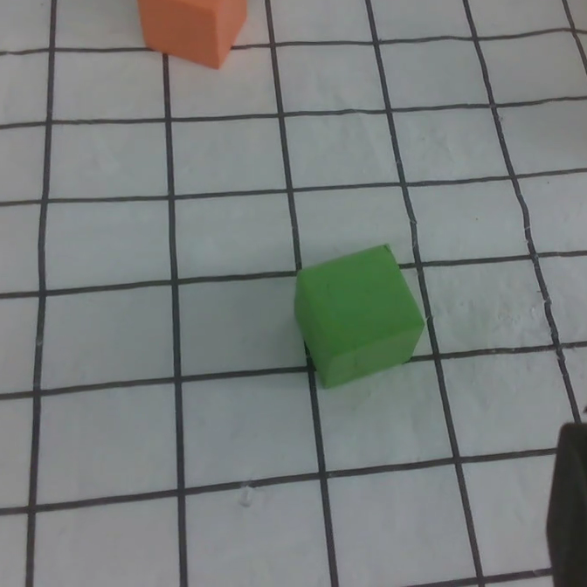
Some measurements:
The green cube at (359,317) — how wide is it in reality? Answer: approximately 4.2 centimetres
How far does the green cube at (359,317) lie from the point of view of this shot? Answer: approximately 26.9 centimetres
